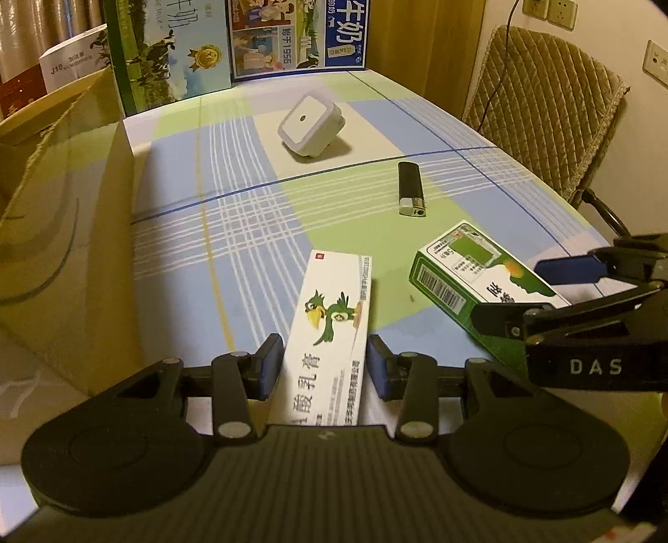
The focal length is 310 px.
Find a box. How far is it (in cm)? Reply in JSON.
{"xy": [318, 385], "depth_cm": 12.9}
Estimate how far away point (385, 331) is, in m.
0.185
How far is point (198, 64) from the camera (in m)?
0.419
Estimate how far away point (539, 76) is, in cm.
53.8
